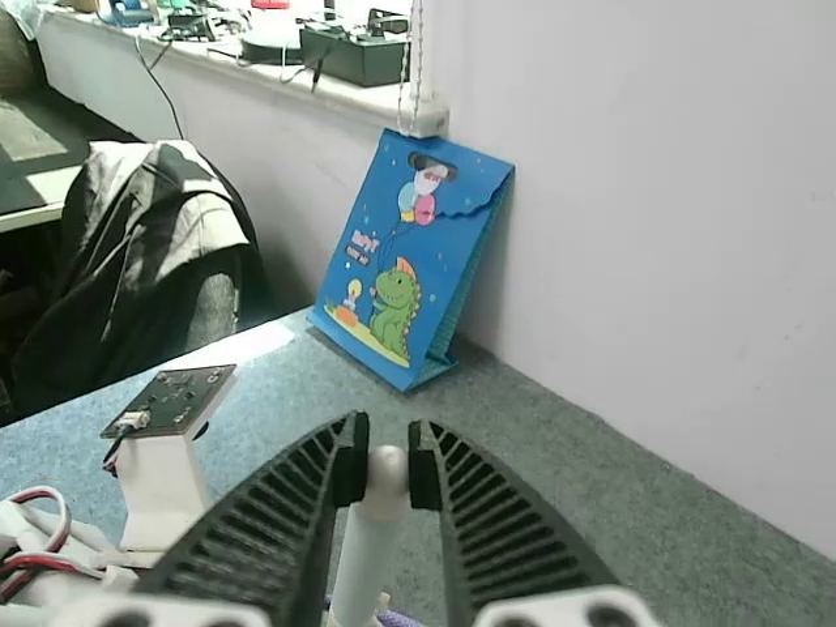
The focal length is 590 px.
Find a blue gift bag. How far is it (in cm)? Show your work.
Position in the image: (401, 268)
Edge pixels: (371, 369), (455, 144)
Size in the image = √((455 − 371)² + (369 − 144)²) = 240 px
True size ≈ 26.5 cm
Depth = focal length × true size ÷ size in the image = 590 × 26.5 ÷ 240 = 65.1 cm
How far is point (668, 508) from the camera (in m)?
0.521
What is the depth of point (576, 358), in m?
0.615
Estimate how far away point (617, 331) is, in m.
0.565
